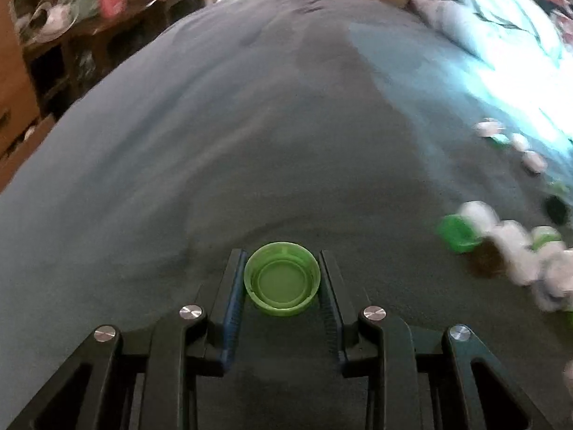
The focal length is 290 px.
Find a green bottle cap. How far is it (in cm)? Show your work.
Location: (282, 285)
Opposite edges: (282, 241), (282, 317)
Apparent size = 317 - 241 = 76 px
Real size ≈ 3.0 cm
Depth = focal length · real size / apparent size = 290 · 3.0 / 76 = 11.4 cm
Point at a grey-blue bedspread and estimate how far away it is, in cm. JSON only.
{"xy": [236, 140], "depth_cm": 22.1}
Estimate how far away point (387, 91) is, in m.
0.327
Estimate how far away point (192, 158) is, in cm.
20.1
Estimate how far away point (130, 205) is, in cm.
16.5
